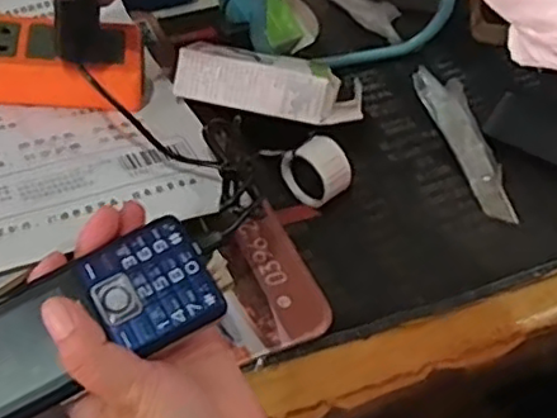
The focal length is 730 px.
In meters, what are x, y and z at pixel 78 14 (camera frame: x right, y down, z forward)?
(-0.106, -0.103, 0.384)

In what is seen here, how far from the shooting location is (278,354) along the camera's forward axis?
379mm

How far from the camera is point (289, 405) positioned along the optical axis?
14.64 inches

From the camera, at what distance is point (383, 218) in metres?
0.453

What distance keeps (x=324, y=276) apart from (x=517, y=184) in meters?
0.140

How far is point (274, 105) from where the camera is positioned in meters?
0.433

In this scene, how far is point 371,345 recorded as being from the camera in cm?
39.5

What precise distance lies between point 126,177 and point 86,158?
0.99 inches

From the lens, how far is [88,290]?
0.324 m

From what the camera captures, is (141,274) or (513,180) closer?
(141,274)

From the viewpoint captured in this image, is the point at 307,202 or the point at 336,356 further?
the point at 307,202

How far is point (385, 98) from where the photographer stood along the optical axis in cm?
51.5

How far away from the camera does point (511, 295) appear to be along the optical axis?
419 mm

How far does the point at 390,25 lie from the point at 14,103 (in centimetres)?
29.2

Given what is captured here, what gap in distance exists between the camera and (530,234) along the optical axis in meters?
0.451

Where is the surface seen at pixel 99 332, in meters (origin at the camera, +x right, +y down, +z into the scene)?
(-0.076, 0.053, 0.303)

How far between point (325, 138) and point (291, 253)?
0.072 m

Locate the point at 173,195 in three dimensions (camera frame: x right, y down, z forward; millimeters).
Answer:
(-56, -7, 387)

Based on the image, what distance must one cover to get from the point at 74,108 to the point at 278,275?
0.155m

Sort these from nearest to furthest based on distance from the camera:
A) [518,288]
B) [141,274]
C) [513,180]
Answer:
[141,274]
[518,288]
[513,180]

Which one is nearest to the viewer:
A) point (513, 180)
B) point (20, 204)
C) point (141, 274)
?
point (141, 274)

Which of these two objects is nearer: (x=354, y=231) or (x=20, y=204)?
(x=20, y=204)

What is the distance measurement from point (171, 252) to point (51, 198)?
0.262ft
